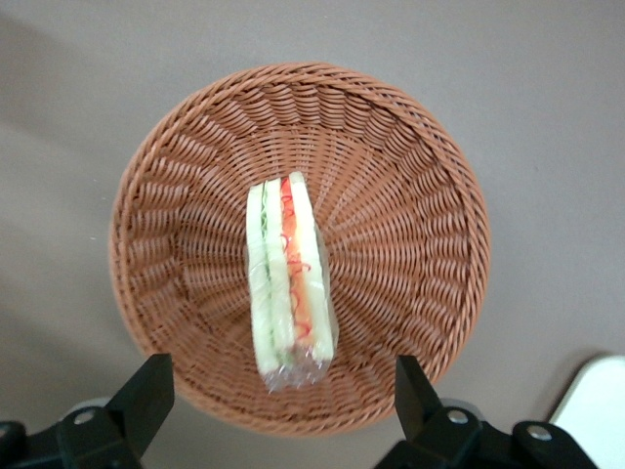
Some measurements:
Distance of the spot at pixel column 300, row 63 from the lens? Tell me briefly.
About 26.8 centimetres.
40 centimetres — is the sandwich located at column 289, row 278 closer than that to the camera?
yes
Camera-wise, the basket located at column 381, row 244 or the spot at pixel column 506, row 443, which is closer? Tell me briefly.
The spot at pixel column 506, row 443 is closer.
